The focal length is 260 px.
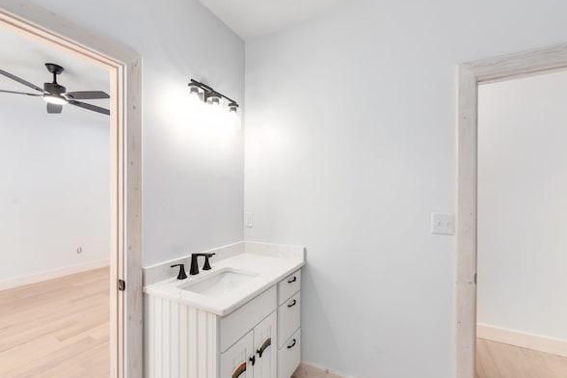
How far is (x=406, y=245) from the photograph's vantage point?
163 cm

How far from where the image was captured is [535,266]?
7.54 ft

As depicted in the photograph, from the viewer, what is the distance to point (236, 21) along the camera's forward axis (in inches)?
78.6

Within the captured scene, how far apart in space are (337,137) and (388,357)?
1507mm

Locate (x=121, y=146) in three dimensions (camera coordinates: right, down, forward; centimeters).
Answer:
(-85, -22, 134)

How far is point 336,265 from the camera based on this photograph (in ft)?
5.99

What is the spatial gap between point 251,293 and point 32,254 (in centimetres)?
448

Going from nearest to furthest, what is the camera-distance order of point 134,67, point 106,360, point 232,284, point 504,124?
point 134,67 < point 232,284 < point 106,360 < point 504,124

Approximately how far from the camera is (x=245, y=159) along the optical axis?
2.19 m

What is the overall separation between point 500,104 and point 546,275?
62.1 inches

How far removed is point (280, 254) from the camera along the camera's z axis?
2.01m

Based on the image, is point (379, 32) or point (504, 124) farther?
point (504, 124)

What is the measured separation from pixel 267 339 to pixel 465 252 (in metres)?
1.24

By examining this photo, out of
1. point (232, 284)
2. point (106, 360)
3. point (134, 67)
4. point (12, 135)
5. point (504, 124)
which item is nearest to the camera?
point (134, 67)

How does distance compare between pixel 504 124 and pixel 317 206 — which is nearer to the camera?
pixel 317 206

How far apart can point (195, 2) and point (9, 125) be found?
3851 millimetres

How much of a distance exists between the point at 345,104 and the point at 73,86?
10.9 feet

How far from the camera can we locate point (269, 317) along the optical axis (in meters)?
1.51

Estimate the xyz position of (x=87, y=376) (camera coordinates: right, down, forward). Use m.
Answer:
(-1.49, 1.42, 1.87)

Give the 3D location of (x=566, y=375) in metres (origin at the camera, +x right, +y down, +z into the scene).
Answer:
(2.11, 1.40, 1.93)

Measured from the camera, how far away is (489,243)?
244 cm

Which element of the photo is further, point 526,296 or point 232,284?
point 526,296

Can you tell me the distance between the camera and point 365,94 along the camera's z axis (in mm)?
1764
